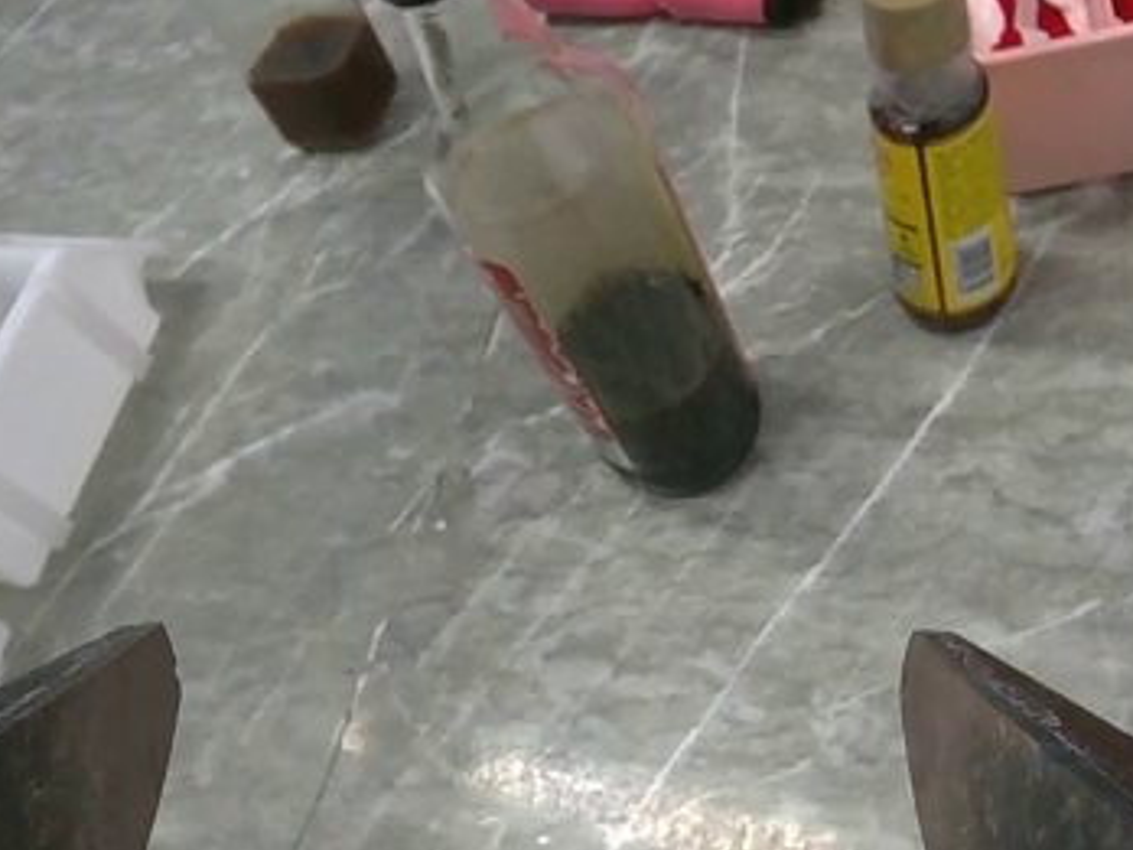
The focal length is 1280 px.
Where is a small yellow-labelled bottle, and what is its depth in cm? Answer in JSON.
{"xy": [929, 102], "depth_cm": 38.3}
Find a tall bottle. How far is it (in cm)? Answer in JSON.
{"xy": [545, 177], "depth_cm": 34.1}
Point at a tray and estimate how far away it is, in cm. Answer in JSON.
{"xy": [1105, 112], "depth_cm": 44.3}
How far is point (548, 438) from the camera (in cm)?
51.5
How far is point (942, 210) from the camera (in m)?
0.417
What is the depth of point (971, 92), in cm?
38.5
